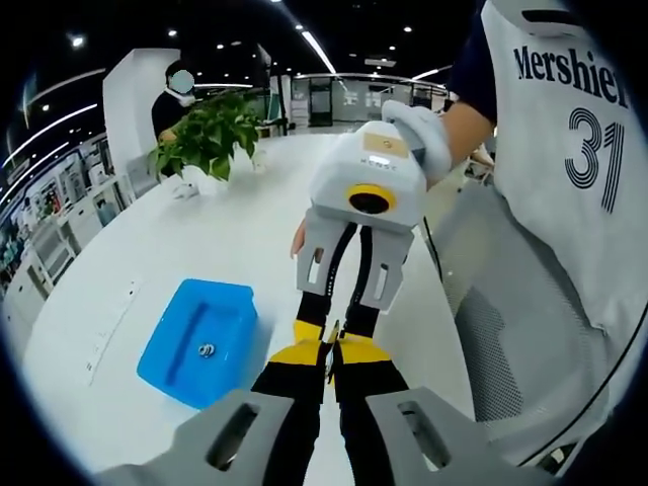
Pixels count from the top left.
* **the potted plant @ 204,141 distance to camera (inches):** 19
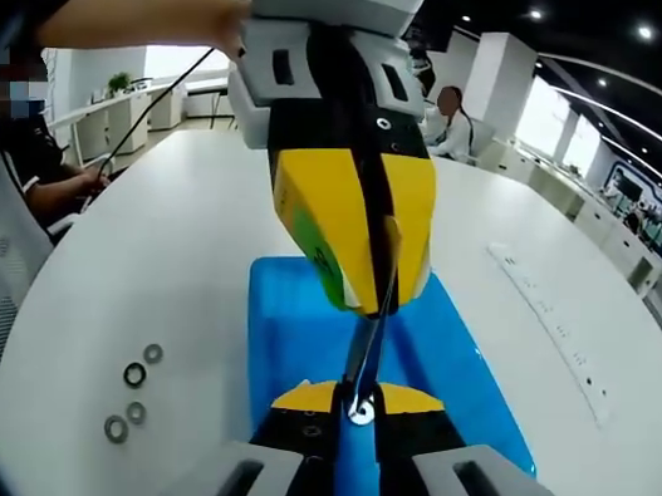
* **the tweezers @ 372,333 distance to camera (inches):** 3
